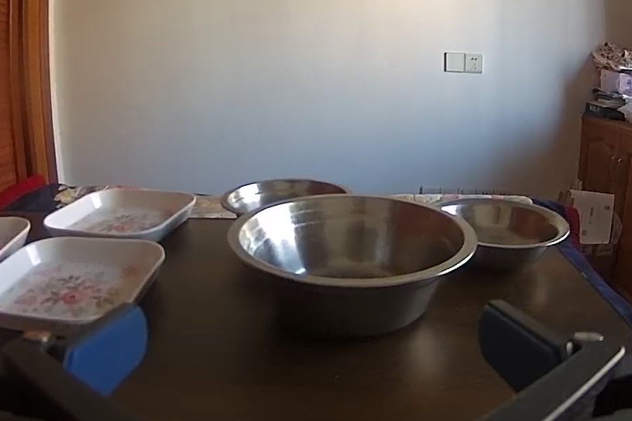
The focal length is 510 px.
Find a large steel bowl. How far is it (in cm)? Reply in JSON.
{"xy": [348, 265], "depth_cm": 39.9}
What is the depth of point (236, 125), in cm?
221.6
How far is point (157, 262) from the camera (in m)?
0.38
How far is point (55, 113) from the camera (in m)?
2.25
